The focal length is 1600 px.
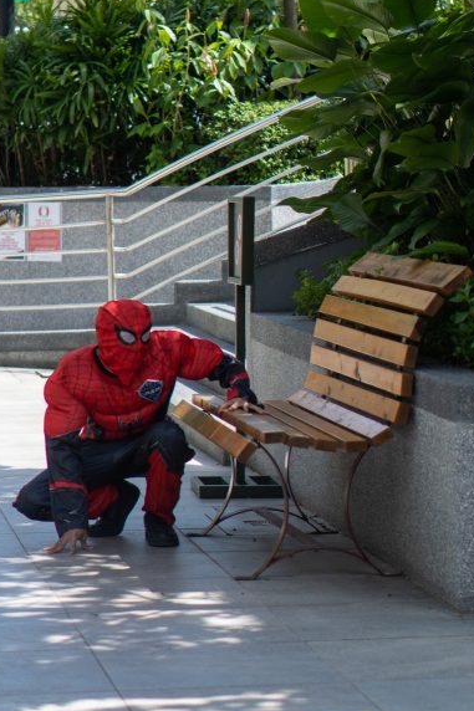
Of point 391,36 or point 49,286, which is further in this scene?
point 49,286

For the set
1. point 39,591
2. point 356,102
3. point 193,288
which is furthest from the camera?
point 193,288

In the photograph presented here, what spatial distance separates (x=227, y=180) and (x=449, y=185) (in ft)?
23.7

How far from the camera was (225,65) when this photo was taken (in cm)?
1519

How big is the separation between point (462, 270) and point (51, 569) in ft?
7.07

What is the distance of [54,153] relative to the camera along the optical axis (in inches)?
597

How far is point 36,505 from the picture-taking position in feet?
24.1

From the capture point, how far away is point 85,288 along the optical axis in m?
14.4

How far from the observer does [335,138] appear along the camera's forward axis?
8.43 metres

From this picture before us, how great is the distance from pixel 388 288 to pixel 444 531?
1.24 metres

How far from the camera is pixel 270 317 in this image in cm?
887

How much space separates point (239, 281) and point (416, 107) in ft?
5.55

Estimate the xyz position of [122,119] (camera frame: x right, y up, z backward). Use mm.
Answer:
(-1076, 2218, -14967)

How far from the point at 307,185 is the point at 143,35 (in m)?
2.60

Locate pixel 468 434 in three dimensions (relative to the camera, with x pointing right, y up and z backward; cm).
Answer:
(87, -30, -610)

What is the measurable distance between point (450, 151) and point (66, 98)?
26.6ft

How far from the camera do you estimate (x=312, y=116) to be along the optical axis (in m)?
7.98

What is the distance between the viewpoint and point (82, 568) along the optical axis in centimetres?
689

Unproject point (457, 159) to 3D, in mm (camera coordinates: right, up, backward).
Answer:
(988, 880, -7207)

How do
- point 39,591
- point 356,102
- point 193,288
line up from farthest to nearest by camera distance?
1. point 193,288
2. point 356,102
3. point 39,591

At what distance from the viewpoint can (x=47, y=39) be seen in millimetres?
15463

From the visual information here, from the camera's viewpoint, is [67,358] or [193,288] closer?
[67,358]

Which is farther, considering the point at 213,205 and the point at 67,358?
the point at 213,205
